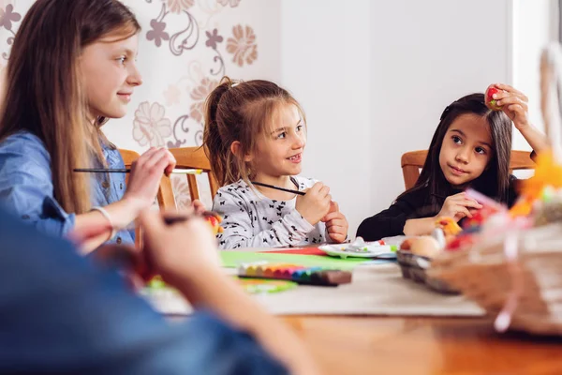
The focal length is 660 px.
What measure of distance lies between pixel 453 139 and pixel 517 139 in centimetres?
83

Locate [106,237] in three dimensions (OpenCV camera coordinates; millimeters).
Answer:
(-261, 75, 986)

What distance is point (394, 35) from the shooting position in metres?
3.07

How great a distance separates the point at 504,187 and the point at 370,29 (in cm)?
158

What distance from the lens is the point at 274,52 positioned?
2916 mm

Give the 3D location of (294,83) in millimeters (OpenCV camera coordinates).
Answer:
(61, -465, 2971)

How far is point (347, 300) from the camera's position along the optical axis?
66 cm

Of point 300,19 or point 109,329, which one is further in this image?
point 300,19

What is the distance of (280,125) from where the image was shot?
192 cm

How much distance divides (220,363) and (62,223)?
2.59ft

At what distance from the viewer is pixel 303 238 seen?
1771mm

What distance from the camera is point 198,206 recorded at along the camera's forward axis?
1.44 meters

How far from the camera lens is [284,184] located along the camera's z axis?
6.50 ft

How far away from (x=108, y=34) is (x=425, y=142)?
1927 millimetres

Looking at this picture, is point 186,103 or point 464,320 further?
point 186,103

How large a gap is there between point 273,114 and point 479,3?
128 cm

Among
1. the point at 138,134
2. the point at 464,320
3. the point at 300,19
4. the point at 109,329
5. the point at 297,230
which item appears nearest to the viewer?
the point at 109,329

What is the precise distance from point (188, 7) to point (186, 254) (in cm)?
241

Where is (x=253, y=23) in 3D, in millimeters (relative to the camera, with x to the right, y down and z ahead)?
(-119, -702, 2838)

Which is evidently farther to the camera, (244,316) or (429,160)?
(429,160)

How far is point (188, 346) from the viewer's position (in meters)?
0.26

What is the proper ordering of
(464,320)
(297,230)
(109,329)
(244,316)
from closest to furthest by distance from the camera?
(109,329)
(244,316)
(464,320)
(297,230)

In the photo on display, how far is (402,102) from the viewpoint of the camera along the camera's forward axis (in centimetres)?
303
